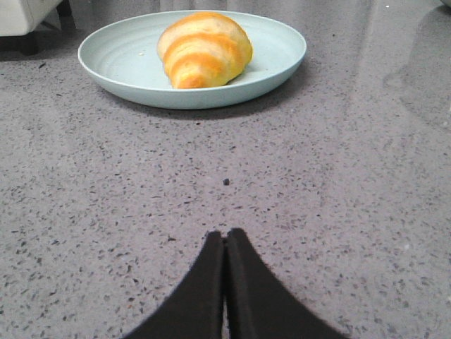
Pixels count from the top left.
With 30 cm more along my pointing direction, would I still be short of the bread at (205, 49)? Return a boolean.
false

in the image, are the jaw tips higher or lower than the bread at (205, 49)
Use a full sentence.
In the image, the jaw tips appear lower than the bread at (205, 49).

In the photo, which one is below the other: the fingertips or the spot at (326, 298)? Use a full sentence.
In the photo, the spot at (326, 298) is below the fingertips.

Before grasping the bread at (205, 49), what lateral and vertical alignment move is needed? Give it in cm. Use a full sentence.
The gripper is lined up with the bread at (205, 49) once it moves 1.6 cm to the left and 5.8 cm up.

